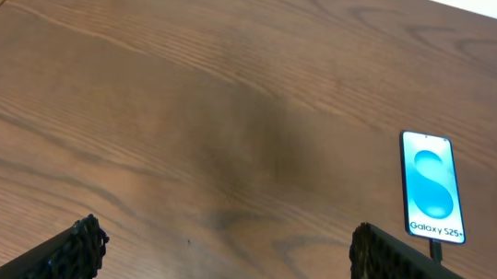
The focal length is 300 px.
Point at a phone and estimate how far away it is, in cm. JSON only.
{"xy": [432, 210], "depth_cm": 40.4}
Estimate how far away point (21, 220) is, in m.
0.381
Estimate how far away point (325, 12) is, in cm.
56.7
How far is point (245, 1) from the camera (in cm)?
57.1
